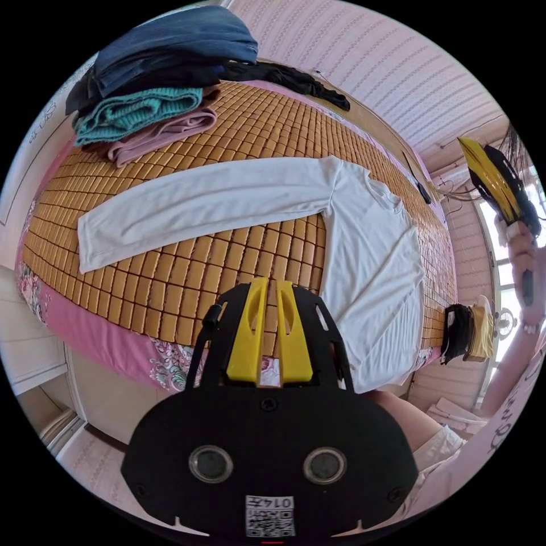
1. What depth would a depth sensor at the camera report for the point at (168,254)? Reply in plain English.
I'd estimate 22.7 cm.
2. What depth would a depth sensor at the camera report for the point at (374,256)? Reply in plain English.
I'd estimate 37.9 cm.
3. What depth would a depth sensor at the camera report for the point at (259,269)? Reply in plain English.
I'd estimate 27.4 cm.
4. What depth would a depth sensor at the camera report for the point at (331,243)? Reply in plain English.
I'd estimate 32.0 cm.
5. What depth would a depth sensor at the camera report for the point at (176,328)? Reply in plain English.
I'd estimate 21.7 cm.
